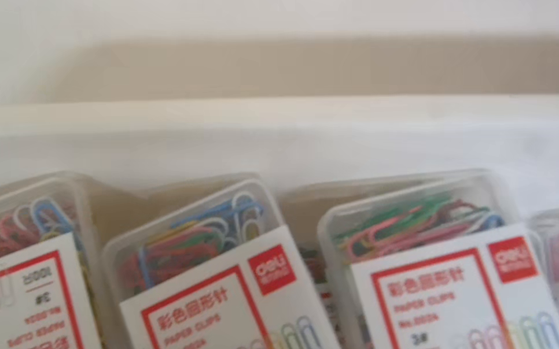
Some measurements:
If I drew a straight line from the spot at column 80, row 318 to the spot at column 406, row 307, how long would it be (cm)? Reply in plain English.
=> Measured point to point, the spot at column 80, row 318 and the spot at column 406, row 307 are 9.3 centimeters apart.
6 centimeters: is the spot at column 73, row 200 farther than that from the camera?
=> Yes
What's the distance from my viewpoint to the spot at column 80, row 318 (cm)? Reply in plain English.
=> Seen from the camera, the spot at column 80, row 318 lies at a depth of 9.7 centimeters.
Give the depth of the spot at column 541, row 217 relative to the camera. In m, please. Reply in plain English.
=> From the lens, the spot at column 541, row 217 is about 0.148 meters away.
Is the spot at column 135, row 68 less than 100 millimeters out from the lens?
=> No
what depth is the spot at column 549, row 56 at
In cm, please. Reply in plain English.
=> The spot at column 549, row 56 is at a depth of 19.5 centimeters.
